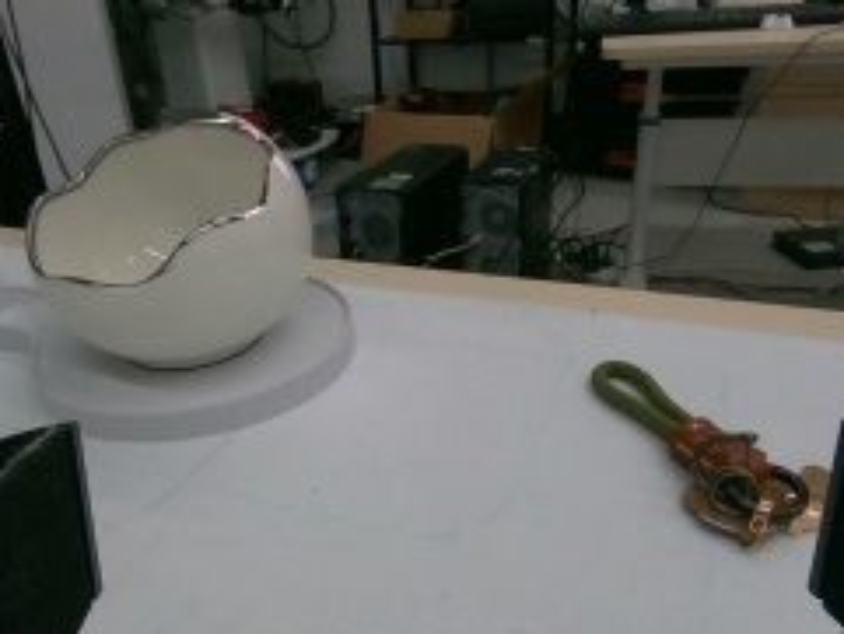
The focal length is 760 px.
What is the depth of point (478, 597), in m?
0.252
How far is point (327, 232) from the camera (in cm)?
258.0
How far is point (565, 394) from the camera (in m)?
0.351
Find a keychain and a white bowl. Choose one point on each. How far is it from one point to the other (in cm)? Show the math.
Keychain: at (751, 499), depth ≈ 26.4 cm
White bowl: at (197, 253), depth ≈ 31.6 cm
Difference across the image ≈ 22.6 cm
Depth difference = 31.6 - 26.4 = 5.2 cm
Distance = √(difference across the image² + depth difference²) = √(22.6² + 5.2²) = 23.2 cm
